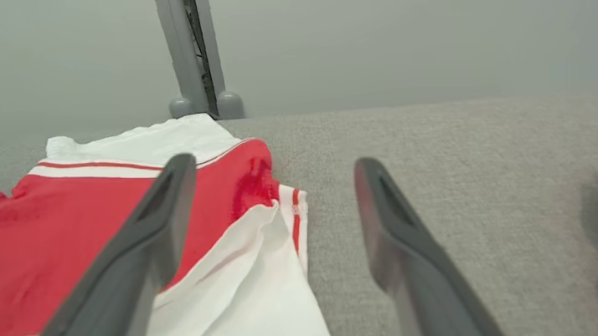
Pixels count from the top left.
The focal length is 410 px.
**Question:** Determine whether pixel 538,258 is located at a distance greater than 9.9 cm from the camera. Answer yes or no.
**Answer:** yes

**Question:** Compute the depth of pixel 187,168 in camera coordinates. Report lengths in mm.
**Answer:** 98 mm

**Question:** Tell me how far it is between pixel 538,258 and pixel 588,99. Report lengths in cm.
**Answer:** 20.7 cm

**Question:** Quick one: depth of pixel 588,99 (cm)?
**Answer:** 34.0 cm

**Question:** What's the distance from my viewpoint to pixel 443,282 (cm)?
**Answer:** 7.5 cm

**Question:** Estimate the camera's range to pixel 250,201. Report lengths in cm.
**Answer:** 22.7 cm

